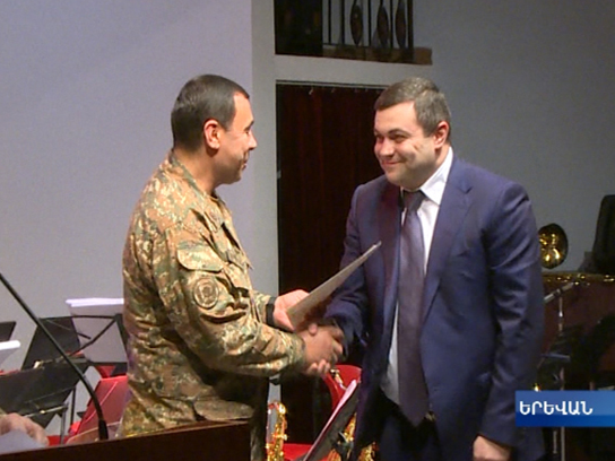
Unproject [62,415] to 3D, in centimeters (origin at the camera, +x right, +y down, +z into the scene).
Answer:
(-89, 67, 402)

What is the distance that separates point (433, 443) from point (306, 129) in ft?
13.1

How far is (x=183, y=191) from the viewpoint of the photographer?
103 inches

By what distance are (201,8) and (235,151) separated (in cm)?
350

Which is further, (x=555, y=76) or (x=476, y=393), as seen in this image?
(x=555, y=76)

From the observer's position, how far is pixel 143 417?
2.66m

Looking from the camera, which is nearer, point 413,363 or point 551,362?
point 413,363

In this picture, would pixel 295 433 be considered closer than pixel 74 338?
No

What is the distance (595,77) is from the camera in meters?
7.70

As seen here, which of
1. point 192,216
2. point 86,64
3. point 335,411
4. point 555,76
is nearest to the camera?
point 192,216

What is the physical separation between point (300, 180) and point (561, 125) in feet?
7.41

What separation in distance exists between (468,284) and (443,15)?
535cm

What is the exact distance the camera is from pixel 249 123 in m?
2.72

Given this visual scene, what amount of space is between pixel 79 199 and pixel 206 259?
13.2 ft

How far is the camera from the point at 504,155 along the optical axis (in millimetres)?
7796

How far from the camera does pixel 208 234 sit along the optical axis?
2.59 meters

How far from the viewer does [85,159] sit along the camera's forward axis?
6345mm

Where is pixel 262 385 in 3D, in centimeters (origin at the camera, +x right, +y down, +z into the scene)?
(-11, 39, 275)

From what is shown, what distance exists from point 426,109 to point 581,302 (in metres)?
3.29

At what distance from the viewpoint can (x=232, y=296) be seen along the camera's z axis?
101 inches

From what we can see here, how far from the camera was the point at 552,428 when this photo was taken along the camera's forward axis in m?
4.99

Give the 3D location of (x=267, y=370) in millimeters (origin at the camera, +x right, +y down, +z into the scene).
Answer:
(-94, 329, 2591)

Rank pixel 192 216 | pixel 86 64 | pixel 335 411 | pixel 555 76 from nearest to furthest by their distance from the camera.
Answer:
pixel 192 216 < pixel 335 411 < pixel 86 64 < pixel 555 76
